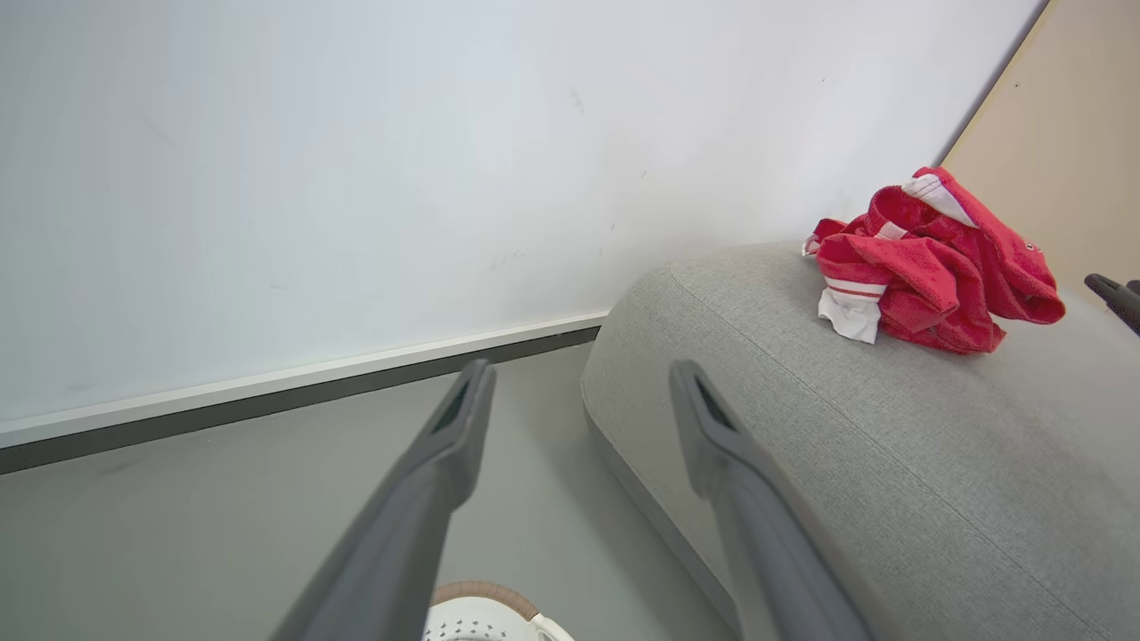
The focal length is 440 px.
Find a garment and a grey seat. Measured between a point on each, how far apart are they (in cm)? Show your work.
Garment: at (928, 265), depth: about 36.2 cm
Grey seat: at (959, 457), depth: about 32.7 cm
Gap across the image: about 15.5 cm
Depth gap = 36.2 - 32.7 = 3.5 cm
Distance = sqrt(gap across the image^2 + depth gap^2) = sqrt(15.5^2 + 3.5^2) = 15.9 cm
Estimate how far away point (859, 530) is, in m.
0.333
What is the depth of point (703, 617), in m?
0.522
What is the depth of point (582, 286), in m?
0.793
